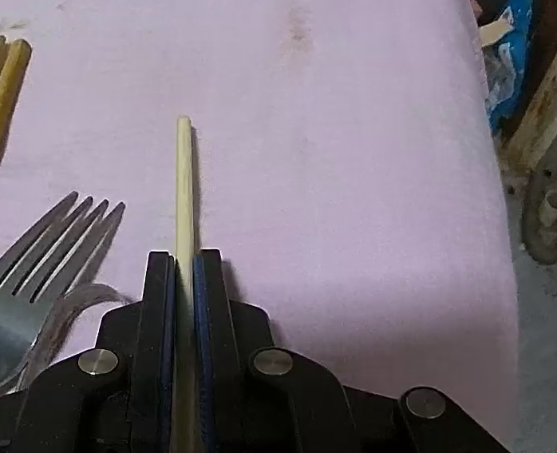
Q1. Say which is nearer to the lens: the single pale chopstick at (183, 182) or the spot at (19, 20).
A: the single pale chopstick at (183, 182) B: the spot at (19, 20)
A1. A

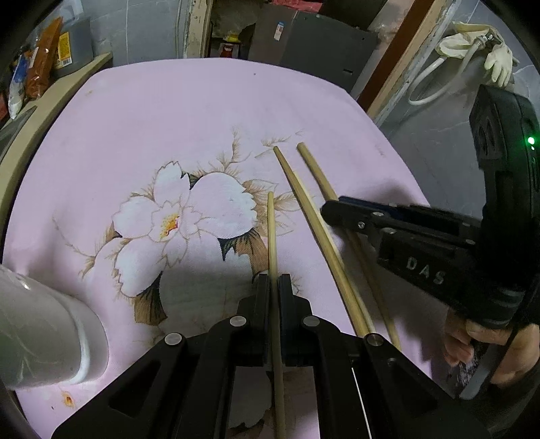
Q2. Say which is nearer to the lens: the thin pale chopstick at (271, 230) or the spot at (122, 270).
A: the spot at (122, 270) B: the thin pale chopstick at (271, 230)
A2. A

